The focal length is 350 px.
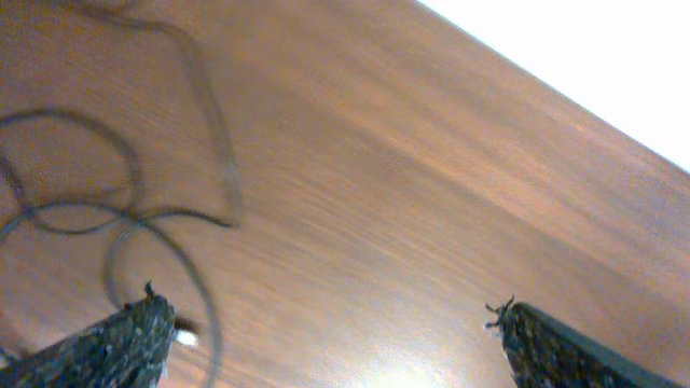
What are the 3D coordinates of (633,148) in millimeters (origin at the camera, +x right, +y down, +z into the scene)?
(335, -54, 403)

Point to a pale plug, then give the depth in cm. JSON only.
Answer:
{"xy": [185, 336], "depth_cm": 30.2}

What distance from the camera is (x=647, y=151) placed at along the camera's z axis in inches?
16.05

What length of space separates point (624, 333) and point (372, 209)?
13.03 inches

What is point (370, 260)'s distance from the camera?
0.336 metres

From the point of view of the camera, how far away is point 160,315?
0.088 metres

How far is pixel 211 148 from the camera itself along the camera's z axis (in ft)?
1.015

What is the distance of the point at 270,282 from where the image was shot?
31.8 cm

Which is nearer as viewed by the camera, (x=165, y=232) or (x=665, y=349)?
(x=165, y=232)

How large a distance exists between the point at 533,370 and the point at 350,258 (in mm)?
251

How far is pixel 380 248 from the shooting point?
33.9cm

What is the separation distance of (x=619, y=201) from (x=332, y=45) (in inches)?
14.36

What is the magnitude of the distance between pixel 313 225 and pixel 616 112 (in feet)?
1.162

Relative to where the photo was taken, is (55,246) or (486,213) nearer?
(55,246)

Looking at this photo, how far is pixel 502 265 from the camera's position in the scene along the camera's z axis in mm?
365

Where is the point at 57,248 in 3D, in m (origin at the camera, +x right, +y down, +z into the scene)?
(-0.236, 0.044, 0.284)

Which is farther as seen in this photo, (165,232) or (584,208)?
(584,208)

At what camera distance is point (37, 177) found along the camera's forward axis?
0.925ft
